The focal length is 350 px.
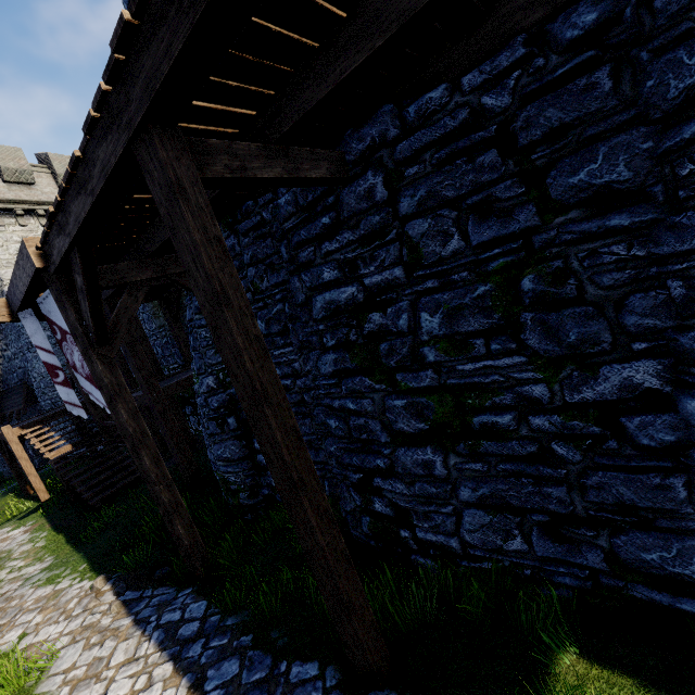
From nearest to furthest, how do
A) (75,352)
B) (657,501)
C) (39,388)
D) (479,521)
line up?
(657,501) < (479,521) < (75,352) < (39,388)

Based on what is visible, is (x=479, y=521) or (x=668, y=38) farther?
(x=479, y=521)

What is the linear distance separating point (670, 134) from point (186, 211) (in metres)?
3.69

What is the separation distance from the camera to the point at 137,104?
242 cm

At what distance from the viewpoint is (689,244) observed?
2637 mm

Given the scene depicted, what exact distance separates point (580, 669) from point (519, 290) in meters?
3.51

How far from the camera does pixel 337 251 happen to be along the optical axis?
479 centimetres

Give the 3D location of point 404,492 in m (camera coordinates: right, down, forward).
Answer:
(0.76, 1.94, 4.66)

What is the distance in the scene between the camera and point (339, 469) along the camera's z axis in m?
5.58

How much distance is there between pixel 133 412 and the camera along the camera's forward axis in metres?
5.71

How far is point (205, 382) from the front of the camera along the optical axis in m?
7.09

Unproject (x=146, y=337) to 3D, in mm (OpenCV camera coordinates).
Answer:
(-7296, -374, 12586)

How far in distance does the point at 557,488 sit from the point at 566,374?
1195 mm

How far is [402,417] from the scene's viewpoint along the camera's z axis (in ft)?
14.6

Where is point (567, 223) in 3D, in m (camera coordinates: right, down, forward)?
(1.98, -1.12, 3.14)

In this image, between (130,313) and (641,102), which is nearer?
(641,102)

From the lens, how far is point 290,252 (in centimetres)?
542

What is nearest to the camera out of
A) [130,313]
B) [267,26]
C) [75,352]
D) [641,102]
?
[267,26]

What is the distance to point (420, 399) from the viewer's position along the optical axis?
4.29 m

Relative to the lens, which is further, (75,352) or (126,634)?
(75,352)

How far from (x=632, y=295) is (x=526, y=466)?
1921 millimetres

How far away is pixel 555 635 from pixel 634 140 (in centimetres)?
458

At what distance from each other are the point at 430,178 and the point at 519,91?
1.02 metres
